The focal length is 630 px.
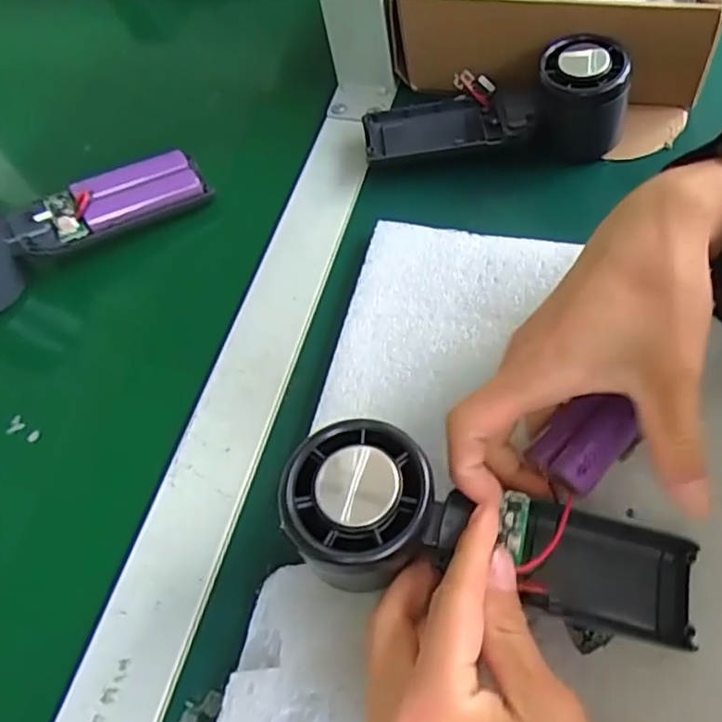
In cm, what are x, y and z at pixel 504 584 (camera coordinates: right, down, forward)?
(5.3, 7.9, 22.5)

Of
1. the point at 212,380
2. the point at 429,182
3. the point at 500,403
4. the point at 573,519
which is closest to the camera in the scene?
the point at 500,403

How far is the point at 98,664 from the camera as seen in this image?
0.288 m

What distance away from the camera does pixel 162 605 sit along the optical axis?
295 millimetres

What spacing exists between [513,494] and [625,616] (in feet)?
0.207

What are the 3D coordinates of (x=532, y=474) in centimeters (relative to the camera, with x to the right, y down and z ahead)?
(7.6, 4.8, 26.8)

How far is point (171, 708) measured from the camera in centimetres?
27.6

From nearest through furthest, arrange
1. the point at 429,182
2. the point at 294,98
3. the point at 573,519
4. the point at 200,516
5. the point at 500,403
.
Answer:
the point at 500,403 < the point at 573,519 < the point at 200,516 < the point at 429,182 < the point at 294,98

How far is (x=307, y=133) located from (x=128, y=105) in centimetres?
18.5

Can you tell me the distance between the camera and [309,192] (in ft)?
1.305

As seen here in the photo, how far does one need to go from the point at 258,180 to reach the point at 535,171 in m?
0.433

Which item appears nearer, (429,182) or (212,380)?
(212,380)

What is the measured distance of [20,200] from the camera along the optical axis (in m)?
0.703

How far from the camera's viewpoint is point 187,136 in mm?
717

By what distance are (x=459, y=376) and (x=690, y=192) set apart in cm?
13.9

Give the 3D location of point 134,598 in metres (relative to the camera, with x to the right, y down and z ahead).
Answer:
(-0.093, 0.100, 0.299)

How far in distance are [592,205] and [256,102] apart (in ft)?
1.334

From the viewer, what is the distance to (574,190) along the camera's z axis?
393 millimetres

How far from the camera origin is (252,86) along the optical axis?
650 mm

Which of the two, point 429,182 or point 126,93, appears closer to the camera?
point 429,182

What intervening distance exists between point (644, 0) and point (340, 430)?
371 millimetres

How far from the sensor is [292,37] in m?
0.588

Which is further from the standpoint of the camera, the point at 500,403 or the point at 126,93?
the point at 126,93
